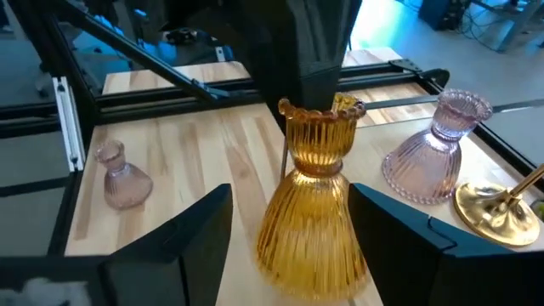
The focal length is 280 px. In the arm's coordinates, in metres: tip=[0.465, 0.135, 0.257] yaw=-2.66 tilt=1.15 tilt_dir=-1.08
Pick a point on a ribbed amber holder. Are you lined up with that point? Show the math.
Ribbed amber holder: pixel (310, 260)
Going straight down, the gripper lands at: (294, 231)
Offset right in the image ≈ 0.007 m
Offset up in the image ≈ -0.010 m
Image right, in the arm's axes = (cos(yaw), sin(yaw)) = (cos(-2.66), sin(-2.66)) = (-0.886, -0.463)
Image up, in the arm's axes = (-sin(yaw), cos(yaw)) = (0.463, -0.886)
Move = offset right × image right + offset up × image up = 0.007 × (-0.886, -0.463) + (-0.010) × (0.463, -0.886) = (-0.011, 0.006) m
Goal = tip + move = (0.465, 0.135) + (-0.011, 0.006) = (0.454, 0.141) m
Distance to move = √((-0.011)² + 0.006²) = 0.013 m
Lined up (within 0.02 m)? 0.013 < 0.02, so yes
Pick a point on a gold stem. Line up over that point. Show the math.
Gold stem: pixel (533, 177)
Going straight down, the gripper lands at: (294, 231)
Offset right in the image ≈ 0.191 m
Offset up in the image ≈ 0.072 m
Image right, in the arm's axes = (cos(yaw), sin(yaw)) = (cos(-2.66), sin(-2.66)) = (-0.886, -0.463)
Image up, in the arm's axes = (-sin(yaw), cos(yaw)) = (0.463, -0.886)
Move = offset right × image right + offset up × image up = 0.191 × (-0.886, -0.463) + 0.072 × (0.463, -0.886) = (-0.136, -0.152) m
Goal = tip + move = (0.465, 0.135) + (-0.136, -0.152) = (0.329, -0.017) m
Distance to move = √((-0.136)² + (-0.152)²) = 0.204 m
Lined up to begin with (within 0.02 m)? 0.204 ≥ 0.02, so no
